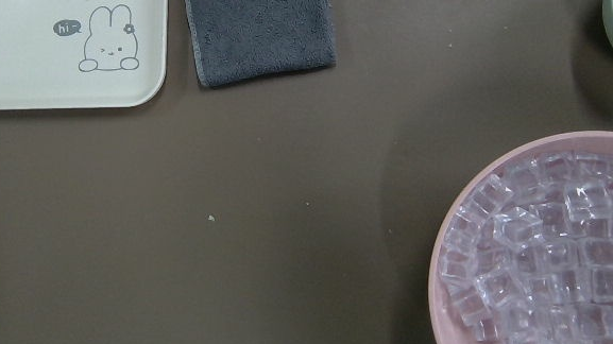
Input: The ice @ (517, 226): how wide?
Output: 3 cm
